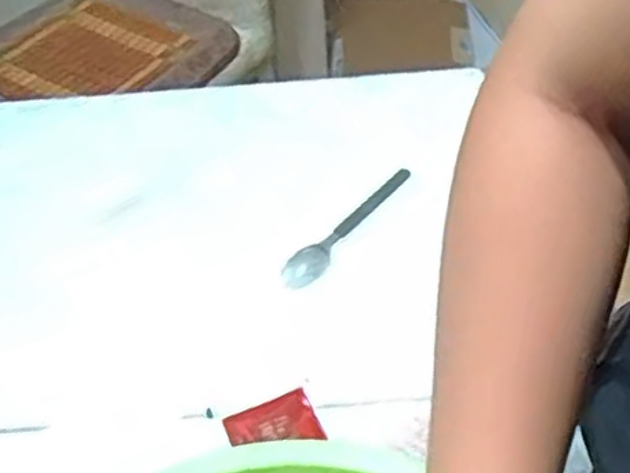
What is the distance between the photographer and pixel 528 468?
1.113 feet

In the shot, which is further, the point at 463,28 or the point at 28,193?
the point at 463,28

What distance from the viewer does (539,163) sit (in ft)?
1.107

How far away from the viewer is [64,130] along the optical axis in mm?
825

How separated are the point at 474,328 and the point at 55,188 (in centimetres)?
54.1

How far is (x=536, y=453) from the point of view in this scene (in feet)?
1.114

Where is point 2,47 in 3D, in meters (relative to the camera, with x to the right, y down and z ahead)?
(-0.504, -0.305, 1.396)

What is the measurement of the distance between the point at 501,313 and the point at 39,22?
4.262 feet

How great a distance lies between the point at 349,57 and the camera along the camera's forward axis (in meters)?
2.009

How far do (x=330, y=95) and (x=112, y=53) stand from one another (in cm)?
67.8

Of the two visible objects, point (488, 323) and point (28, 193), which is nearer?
point (488, 323)

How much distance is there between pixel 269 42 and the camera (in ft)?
4.838

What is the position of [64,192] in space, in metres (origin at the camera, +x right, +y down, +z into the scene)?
(-0.228, -0.040, 0.787)

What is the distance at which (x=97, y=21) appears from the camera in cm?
142.9

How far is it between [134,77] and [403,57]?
87.6cm

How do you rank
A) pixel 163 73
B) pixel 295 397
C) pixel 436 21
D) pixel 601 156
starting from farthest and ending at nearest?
1. pixel 436 21
2. pixel 163 73
3. pixel 295 397
4. pixel 601 156

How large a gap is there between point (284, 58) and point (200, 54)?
57.7cm

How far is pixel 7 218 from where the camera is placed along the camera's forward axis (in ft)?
2.572

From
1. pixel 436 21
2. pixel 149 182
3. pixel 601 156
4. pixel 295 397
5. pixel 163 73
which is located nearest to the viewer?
pixel 601 156

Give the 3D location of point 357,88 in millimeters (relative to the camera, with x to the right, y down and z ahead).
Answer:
(43, -146, 841)

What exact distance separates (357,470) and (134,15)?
1145 mm

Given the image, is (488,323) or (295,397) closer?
(488,323)

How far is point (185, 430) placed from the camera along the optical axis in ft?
2.028
